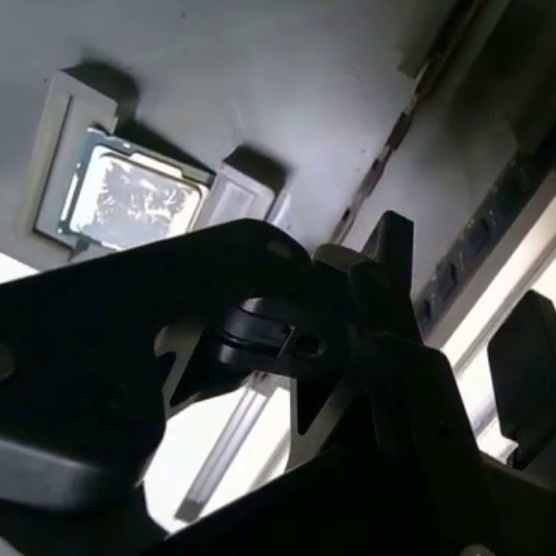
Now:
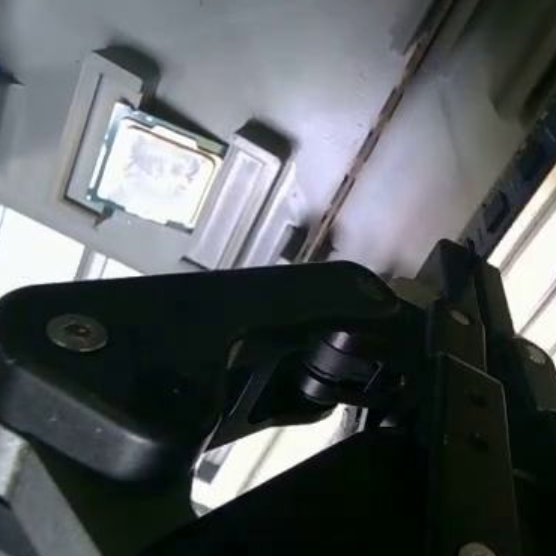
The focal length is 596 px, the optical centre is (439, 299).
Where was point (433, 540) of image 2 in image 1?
on the gripper
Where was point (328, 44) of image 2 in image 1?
[328, 62]
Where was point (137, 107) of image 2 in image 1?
[112, 132]
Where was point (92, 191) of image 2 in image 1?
[64, 224]
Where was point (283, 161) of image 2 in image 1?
[276, 193]
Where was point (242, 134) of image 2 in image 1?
[231, 163]
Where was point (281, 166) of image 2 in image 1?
[274, 197]
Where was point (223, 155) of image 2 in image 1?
[210, 185]
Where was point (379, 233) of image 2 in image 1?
hidden
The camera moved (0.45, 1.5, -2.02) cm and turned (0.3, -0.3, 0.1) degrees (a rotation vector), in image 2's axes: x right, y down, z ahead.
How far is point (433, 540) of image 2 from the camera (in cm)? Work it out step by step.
Match in image 1: it moves with the camera, so can't triangulate
Estimated depth ≈ 6.2 cm
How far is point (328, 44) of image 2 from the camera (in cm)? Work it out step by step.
Match in image 1: (328, 62)
Lens distortion: small
With the camera's turn undone = (328, 62) rotated by (-0.3, 0.3, -0.1) degrees = (331, 66)
Shift in y = 66 - 44 = 22 px
Pixels from centre = 66 - 299 = -233 px
Depth = (focal length · move down - pixels from centre · move ahead) / shift = (596 · 1.5 - (-233) · (-2.02)) / 22 = (894 - 470.66) / 22 = 423.34 / 22 = 19.2 cm
